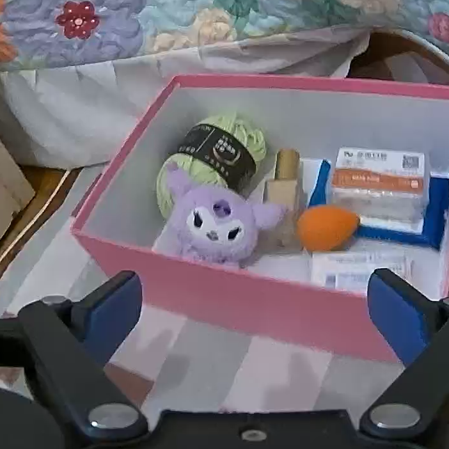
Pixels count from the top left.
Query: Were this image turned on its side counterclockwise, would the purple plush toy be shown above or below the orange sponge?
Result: below
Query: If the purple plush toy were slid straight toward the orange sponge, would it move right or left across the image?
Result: right
